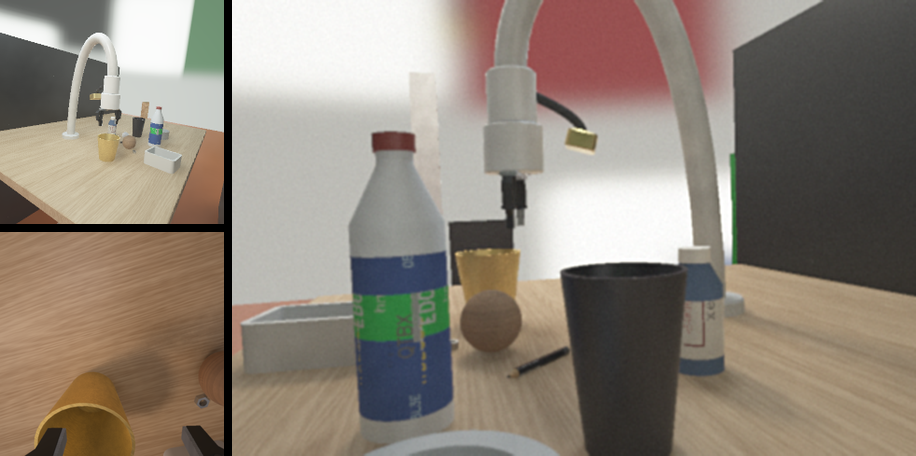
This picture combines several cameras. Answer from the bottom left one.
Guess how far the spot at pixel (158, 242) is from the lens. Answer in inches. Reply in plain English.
In camera coordinates, the spot at pixel (158, 242) has a depth of 8.1 inches.

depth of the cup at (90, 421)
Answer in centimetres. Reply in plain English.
The cup at (90, 421) lies at roughly 24.3 centimetres from the camera.

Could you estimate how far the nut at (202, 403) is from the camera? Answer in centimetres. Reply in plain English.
The camera is separated from the nut at (202, 403) by 25.9 centimetres.

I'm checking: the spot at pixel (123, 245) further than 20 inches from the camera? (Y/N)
N

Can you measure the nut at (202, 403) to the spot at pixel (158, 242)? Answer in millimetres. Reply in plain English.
distance from the nut at (202, 403) to the spot at pixel (158, 242) is roughly 220 millimetres

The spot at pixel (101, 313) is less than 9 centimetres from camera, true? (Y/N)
N

